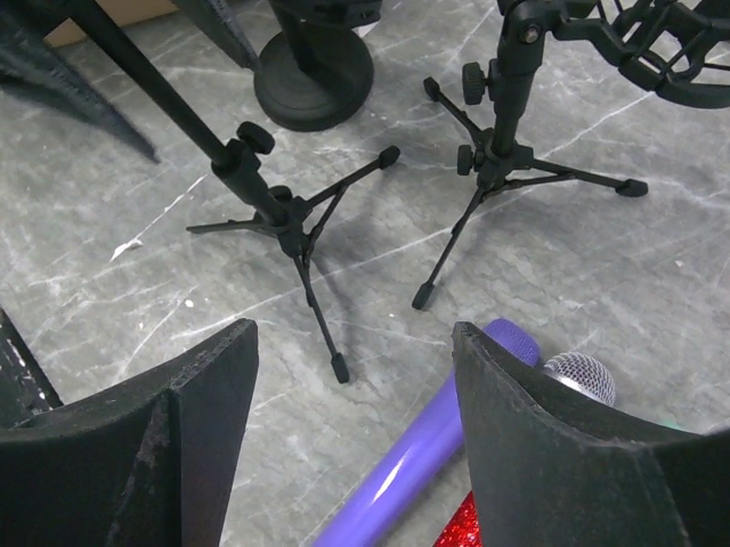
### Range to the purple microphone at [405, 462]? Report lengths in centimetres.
Roughly 33.0 cm from the viewpoint.

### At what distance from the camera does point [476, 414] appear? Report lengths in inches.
4.4 in.

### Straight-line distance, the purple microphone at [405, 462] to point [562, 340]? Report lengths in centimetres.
They're about 14.6 cm apart.

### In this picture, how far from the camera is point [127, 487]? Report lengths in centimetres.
7.3 cm, roughly.

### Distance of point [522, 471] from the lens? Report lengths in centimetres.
Approximately 7.7 cm.

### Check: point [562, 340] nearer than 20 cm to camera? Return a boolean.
false

